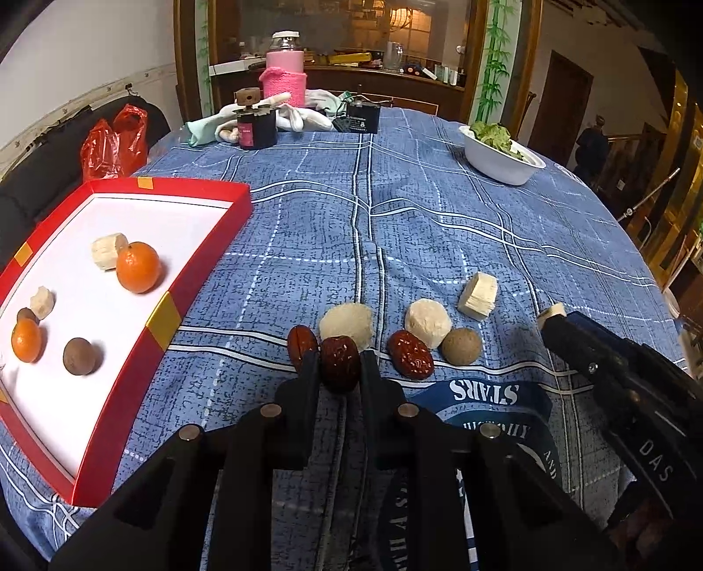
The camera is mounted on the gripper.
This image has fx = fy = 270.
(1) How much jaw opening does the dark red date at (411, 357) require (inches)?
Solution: ~0.8 in
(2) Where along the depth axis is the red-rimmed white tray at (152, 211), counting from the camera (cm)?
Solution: ~21.9 cm
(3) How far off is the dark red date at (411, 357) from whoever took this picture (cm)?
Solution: ~13.3 cm
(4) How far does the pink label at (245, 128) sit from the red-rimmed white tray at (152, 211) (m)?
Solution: ~0.178 m
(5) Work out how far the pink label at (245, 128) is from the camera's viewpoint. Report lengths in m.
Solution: ~0.309 m
